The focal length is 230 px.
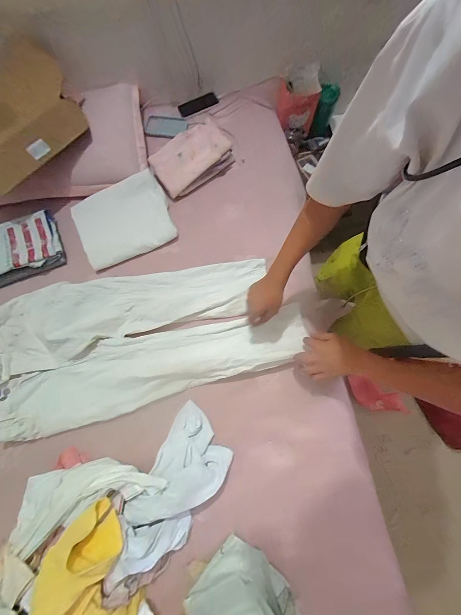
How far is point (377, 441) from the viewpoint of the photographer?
118.9cm

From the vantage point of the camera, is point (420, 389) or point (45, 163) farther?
point (45, 163)

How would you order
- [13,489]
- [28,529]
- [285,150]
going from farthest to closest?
[285,150] → [13,489] → [28,529]

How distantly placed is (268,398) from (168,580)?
17.66 inches

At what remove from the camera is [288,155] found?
84.0cm

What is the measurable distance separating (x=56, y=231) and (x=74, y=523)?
781 mm

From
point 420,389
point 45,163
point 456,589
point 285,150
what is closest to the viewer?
point 420,389

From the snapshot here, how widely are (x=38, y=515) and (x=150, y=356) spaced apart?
0.400m

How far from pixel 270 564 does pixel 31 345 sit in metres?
0.808

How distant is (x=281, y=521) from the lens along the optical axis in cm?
54.4

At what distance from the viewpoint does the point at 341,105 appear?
2.946ft

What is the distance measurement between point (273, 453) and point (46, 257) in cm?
86.8

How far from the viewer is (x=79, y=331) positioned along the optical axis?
25.08 inches

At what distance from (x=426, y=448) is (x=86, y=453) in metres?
1.480

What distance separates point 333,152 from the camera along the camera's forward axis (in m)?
0.311

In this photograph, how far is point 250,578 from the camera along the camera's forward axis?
18.89 inches

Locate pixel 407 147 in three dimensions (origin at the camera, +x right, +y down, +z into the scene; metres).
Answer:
(0.159, -0.144, 0.209)

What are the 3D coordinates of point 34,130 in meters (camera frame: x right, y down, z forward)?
(-0.535, -0.483, 0.632)

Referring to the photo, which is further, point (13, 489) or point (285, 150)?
point (285, 150)

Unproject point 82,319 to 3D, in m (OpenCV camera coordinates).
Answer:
(-0.420, 0.034, 0.657)

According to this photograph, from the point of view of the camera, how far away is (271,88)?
829 mm

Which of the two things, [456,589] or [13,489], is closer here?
[13,489]

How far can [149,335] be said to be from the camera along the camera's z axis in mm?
666
